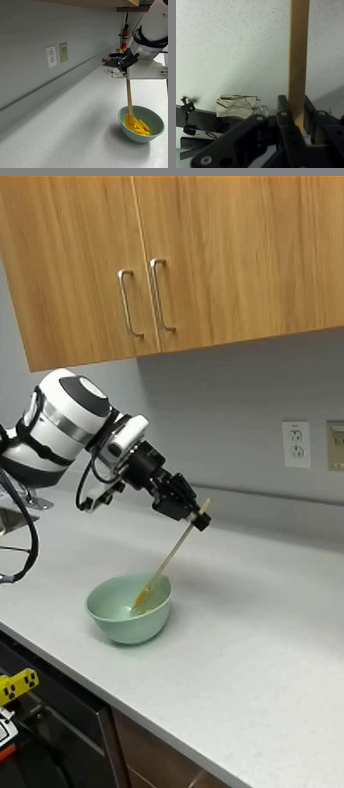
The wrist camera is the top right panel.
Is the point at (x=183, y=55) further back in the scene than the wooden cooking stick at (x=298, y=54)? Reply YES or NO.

YES

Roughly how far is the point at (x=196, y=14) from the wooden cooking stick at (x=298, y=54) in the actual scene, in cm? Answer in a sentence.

As the crow flies, the point at (x=196, y=14) to the wooden cooking stick at (x=298, y=54) is 26.6 centimetres.

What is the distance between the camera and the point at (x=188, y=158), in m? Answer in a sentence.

Along the camera's viewing axis, the point at (x=188, y=158) is 1.562 metres out.

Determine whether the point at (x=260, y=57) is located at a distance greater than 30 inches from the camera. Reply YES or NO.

NO

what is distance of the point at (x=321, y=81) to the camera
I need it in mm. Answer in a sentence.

From the lens, the point at (x=321, y=81) is about 532 millimetres away.

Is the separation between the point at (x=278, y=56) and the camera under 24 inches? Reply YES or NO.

YES

